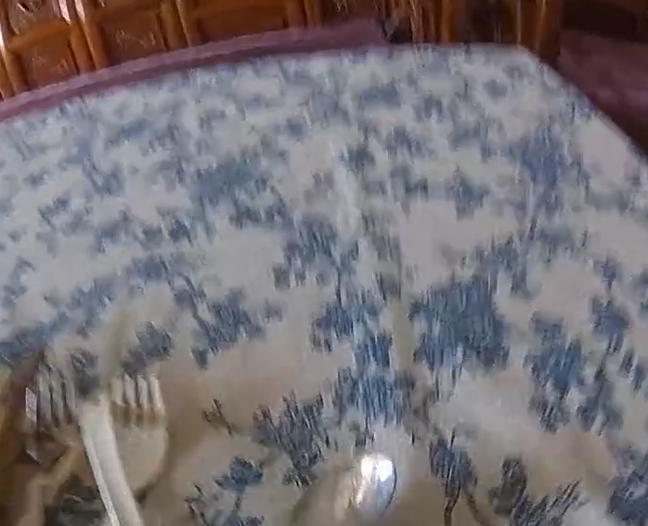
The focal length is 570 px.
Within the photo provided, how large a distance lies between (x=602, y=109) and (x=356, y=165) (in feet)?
1.703

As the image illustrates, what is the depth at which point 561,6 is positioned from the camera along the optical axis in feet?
2.153

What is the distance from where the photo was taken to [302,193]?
1.240 ft

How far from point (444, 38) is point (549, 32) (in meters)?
0.143

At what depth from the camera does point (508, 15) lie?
32.16 inches

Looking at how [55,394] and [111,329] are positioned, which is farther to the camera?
[111,329]

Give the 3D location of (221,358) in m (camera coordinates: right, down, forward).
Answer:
(-0.048, 0.044, 0.260)

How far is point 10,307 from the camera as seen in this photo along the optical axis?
1.040 ft

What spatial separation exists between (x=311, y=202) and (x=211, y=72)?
353mm

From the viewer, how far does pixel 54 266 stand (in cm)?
34.5

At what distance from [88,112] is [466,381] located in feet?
1.754

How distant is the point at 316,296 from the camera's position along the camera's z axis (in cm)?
29.1

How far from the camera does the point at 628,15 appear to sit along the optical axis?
3.705 feet

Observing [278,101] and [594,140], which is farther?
[278,101]

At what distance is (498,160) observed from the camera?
1.321 ft

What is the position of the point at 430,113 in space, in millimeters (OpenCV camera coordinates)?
(92, -131, 476)

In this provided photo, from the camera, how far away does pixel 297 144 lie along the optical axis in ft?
1.453

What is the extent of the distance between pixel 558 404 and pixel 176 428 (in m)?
0.164

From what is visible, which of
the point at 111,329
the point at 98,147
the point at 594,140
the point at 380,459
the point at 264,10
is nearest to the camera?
the point at 380,459

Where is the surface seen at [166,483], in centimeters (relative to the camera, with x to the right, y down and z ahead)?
(-6.2, 8.6, 20.7)

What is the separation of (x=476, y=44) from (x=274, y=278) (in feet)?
1.822

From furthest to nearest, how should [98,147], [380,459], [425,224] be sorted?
[98,147], [425,224], [380,459]

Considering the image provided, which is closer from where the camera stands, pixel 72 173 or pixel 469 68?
pixel 72 173
